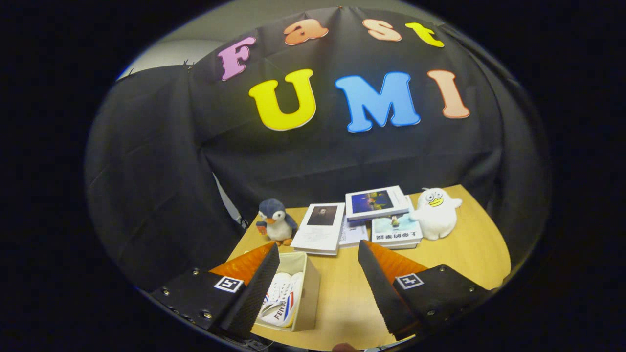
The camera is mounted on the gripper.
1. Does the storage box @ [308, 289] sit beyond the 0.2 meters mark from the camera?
Yes
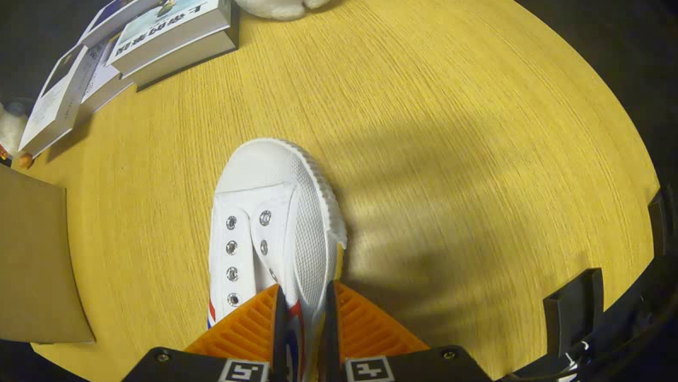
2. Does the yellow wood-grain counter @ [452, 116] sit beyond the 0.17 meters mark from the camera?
Yes
